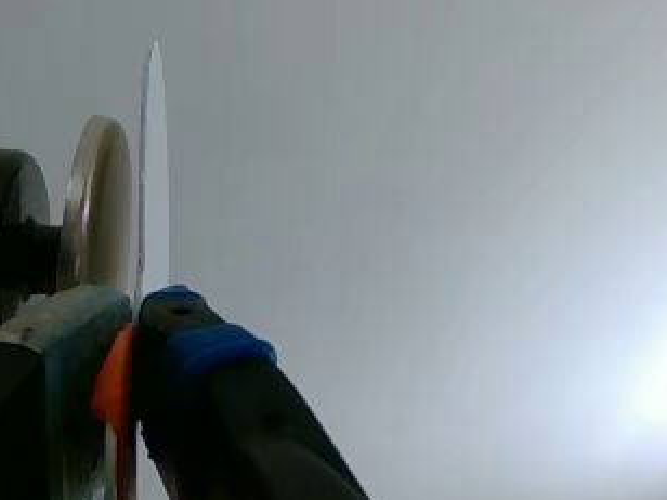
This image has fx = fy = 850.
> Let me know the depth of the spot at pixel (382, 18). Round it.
The depth is 1.1 meters.
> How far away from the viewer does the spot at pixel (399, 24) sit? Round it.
Depth: 1.1 meters.
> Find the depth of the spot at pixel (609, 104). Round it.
It's 1.2 meters away.
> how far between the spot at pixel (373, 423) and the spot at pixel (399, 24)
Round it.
~1.1 meters
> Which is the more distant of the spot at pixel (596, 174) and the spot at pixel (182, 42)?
Probably the spot at pixel (596, 174).
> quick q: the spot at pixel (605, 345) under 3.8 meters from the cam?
Yep
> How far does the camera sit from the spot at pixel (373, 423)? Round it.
Close to 1.9 meters.
